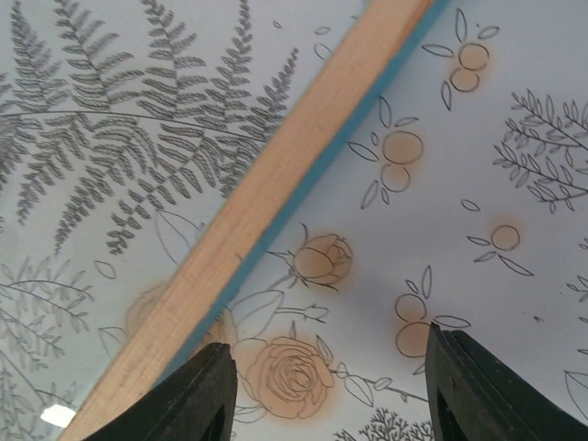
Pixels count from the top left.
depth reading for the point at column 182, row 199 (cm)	13.9
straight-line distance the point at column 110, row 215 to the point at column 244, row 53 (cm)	7.4
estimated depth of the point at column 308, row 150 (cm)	12.8
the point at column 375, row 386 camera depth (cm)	12.3
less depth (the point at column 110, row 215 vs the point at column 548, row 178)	point at column 548, row 178
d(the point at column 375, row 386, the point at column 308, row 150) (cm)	7.9
